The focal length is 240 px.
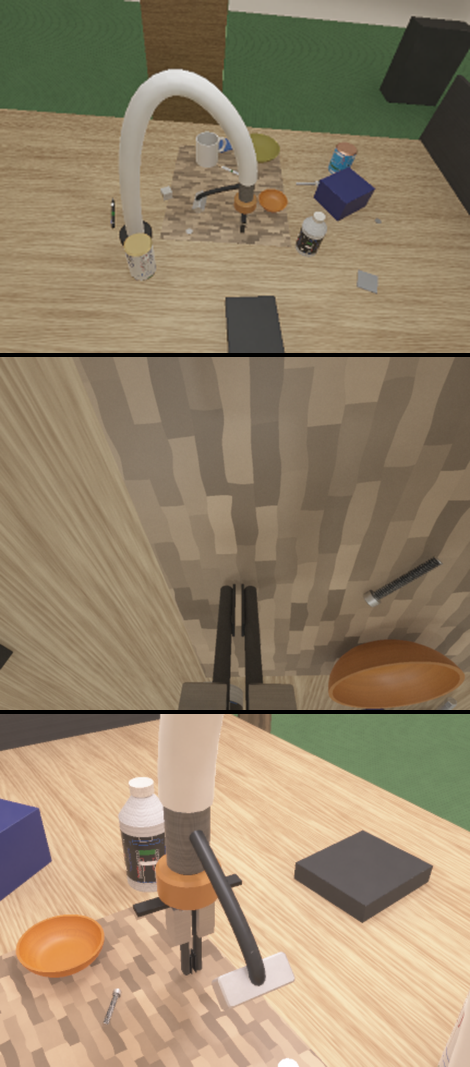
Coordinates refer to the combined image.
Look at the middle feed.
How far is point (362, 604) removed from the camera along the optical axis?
6.31 inches

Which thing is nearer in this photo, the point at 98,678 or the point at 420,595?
the point at 420,595

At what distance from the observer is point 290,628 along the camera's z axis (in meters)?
0.181

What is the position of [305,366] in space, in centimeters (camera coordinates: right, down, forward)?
(2.4, -5.6, 7.8)

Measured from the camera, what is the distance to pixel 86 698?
289 mm

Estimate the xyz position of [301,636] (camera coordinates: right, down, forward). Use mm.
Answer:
(53, 83, 188)

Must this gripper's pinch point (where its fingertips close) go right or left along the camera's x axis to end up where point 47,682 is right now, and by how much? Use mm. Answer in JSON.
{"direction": "left", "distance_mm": 208}

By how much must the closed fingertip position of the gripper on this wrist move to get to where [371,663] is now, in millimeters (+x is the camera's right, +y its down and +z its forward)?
(91, 52, 13)

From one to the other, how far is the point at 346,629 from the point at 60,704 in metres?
0.363

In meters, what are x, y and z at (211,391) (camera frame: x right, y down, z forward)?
(-0.008, -0.050, 0.083)

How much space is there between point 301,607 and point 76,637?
18.3 cm

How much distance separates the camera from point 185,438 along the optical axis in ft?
0.307

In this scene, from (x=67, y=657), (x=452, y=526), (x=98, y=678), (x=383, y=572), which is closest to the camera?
(x=452, y=526)

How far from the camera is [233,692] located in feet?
0.819

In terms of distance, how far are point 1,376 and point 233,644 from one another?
0.672 ft

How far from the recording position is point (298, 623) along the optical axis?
6.92 inches

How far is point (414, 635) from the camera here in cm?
18.5

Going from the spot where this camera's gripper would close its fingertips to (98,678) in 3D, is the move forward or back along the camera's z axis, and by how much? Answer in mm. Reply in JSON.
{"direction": "forward", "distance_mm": 102}

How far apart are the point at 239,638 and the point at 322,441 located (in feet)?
0.521

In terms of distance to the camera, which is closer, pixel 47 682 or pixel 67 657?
pixel 67 657

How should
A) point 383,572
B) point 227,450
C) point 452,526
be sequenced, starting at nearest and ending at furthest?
point 227,450 < point 452,526 < point 383,572

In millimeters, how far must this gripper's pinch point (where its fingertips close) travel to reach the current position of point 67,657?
190

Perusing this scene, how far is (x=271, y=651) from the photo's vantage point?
0.672ft

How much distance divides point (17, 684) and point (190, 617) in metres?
0.251

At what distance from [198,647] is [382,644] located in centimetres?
14.2

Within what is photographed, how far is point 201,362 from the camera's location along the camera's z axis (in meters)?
0.078

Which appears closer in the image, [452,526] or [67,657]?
[452,526]
